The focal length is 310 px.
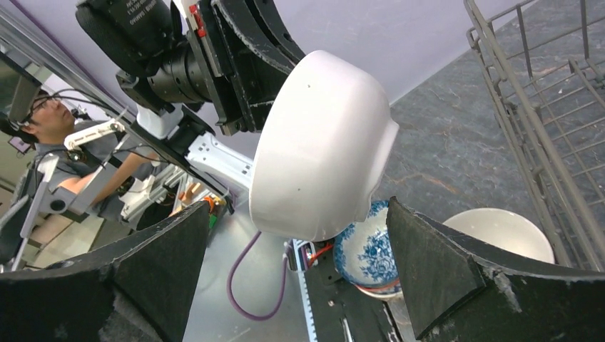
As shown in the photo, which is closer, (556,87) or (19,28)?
(556,87)

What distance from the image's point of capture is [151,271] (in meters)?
0.091

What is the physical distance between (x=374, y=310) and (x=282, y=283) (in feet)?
0.613

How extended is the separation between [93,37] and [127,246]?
0.231 meters

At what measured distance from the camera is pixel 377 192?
0.563 metres

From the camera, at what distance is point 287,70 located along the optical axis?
0.696ft

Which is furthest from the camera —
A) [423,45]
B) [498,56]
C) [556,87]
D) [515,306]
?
[423,45]

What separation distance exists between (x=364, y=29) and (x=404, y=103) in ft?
0.600

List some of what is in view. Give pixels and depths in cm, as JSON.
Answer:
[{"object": "blue-and-white bowl", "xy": [364, 249], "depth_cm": 43.0}, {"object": "plain white bowl", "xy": [321, 142], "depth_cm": 13.0}, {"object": "dish rack", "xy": [527, 107], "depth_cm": 19.7}]

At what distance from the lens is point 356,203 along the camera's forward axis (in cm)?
14.7

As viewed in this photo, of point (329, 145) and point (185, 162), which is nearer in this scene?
point (329, 145)

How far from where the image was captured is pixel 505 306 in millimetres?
63

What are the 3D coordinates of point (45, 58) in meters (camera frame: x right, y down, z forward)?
(-0.480, -0.214, 0.573)

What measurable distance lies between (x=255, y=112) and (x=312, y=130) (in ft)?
0.389

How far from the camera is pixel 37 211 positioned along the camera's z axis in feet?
1.582

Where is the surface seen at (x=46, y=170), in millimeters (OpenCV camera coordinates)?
(-423, -2, 508)

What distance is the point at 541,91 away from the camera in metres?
0.477

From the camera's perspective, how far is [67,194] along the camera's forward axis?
0.615 metres
